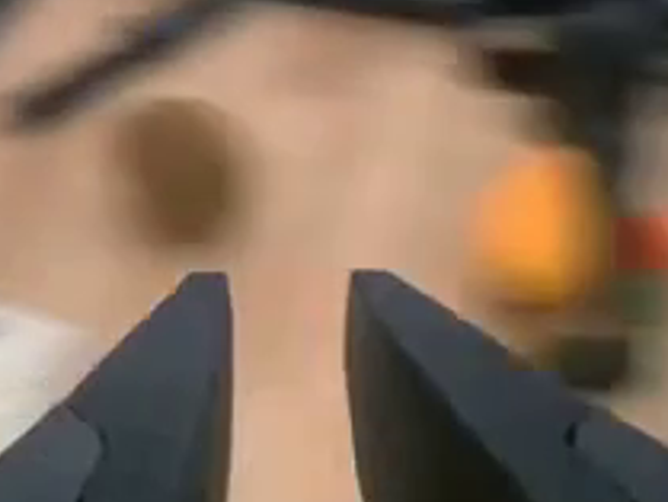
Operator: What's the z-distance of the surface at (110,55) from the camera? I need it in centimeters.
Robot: 58.6 cm.
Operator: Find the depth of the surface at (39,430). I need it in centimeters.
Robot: 6.9 cm.
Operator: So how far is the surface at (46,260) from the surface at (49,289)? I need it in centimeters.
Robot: 2.0 cm.
